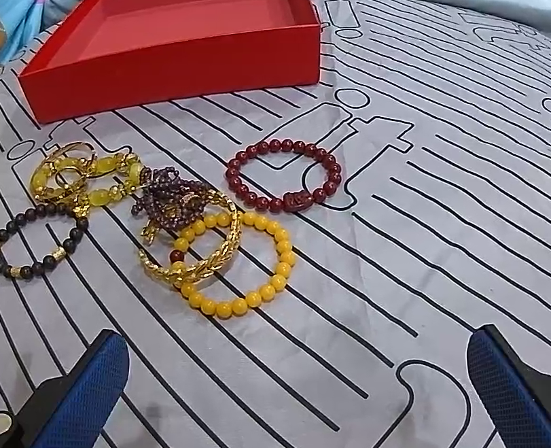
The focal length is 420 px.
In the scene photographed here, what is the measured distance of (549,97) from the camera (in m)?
0.295

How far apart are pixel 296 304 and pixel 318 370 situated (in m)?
0.034

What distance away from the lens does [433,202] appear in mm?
227

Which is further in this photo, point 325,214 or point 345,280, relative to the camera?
point 325,214

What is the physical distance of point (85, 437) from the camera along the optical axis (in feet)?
0.272

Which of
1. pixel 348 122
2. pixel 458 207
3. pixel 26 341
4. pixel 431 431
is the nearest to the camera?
pixel 431 431

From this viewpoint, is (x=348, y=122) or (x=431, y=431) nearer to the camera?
(x=431, y=431)

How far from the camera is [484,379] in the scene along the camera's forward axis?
9.8 centimetres

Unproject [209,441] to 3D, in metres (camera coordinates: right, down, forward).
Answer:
(-0.028, 0.089, 0.155)

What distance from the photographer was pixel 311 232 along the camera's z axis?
8.72 inches

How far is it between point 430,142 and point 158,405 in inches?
8.78

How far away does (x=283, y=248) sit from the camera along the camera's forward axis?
0.694ft

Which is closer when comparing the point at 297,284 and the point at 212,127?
the point at 297,284

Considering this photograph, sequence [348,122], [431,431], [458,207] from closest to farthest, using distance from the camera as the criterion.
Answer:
[431,431] < [458,207] < [348,122]

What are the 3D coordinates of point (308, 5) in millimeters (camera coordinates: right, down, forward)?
(26, -181, 315)

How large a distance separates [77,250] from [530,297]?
0.811 ft

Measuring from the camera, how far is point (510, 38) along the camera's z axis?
1.232 feet

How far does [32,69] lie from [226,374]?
0.296 m

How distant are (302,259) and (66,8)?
0.543 metres

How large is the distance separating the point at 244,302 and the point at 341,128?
0.143 meters

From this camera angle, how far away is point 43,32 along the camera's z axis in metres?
0.469

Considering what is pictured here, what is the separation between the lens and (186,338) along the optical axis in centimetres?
18.7

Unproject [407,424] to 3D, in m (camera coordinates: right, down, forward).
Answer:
(0.053, 0.082, 0.153)
